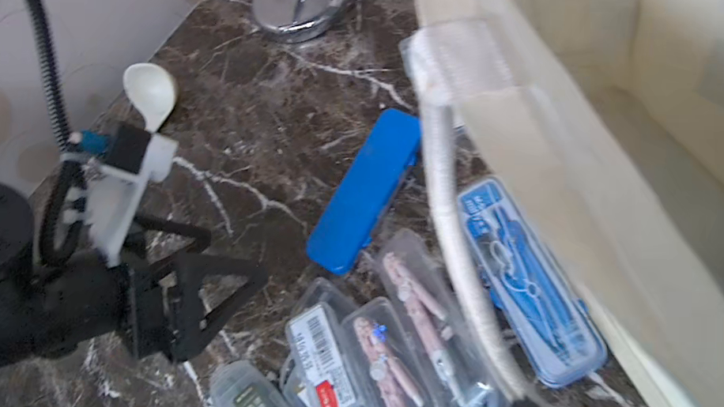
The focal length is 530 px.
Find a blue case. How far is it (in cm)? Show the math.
Pixel: (387, 155)
Edge pixels: (323, 266), (410, 115)
Size in the image = √((410 - 323)² + (266 - 115)²) = 174 px
True size ≈ 15.7 cm
Depth = focal length · true size / size in the image = 530 · 15.7 / 174 = 47.8 cm
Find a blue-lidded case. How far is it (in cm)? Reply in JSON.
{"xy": [556, 333], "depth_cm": 38.2}
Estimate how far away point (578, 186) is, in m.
0.190
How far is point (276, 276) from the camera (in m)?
0.508
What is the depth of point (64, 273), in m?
0.341
